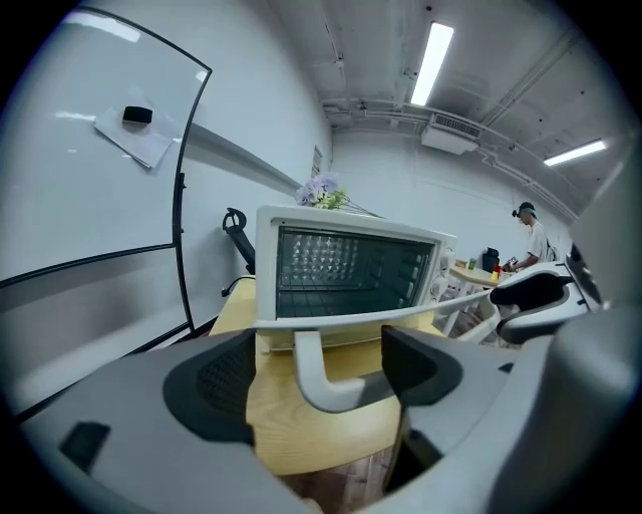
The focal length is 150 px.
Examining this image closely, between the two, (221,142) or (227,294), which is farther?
(221,142)

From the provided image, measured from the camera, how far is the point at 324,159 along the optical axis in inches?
102.81

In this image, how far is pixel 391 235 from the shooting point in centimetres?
24.1

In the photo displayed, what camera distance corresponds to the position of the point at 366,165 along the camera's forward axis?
2737mm

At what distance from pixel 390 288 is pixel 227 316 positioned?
450 mm

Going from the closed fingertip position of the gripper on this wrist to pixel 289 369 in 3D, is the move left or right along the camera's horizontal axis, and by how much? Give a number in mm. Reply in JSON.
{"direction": "left", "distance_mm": 62}

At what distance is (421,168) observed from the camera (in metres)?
2.433

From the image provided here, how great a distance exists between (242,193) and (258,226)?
4.321ft

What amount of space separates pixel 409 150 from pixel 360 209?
1632mm

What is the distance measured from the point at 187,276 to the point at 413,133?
4129 millimetres

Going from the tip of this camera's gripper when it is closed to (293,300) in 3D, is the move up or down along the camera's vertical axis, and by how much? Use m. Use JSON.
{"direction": "down", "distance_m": 0.074}

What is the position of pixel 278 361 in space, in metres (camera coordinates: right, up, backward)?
(-0.077, -0.200, -0.244)

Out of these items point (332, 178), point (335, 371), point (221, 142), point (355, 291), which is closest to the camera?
point (335, 371)

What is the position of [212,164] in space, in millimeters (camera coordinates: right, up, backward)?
(-774, 659, -862)

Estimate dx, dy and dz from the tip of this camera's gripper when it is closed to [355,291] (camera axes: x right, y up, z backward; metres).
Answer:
(0.112, -0.068, -0.379)

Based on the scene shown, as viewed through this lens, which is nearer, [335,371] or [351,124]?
[335,371]

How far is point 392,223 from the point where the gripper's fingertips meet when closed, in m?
0.194

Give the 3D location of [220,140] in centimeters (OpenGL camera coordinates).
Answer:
(-66.1, 76.9, -75.6)

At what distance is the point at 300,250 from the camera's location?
1.519 ft

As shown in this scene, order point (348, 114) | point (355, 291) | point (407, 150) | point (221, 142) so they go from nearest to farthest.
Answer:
1. point (355, 291)
2. point (221, 142)
3. point (348, 114)
4. point (407, 150)

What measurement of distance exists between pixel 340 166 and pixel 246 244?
110.31 inches

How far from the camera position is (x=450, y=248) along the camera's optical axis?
0.282m

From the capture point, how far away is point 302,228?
0.700 ft

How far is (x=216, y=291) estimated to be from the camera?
1.127 m

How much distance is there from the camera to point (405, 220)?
2710 millimetres

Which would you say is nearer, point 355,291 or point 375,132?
point 355,291

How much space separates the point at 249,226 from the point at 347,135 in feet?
9.611
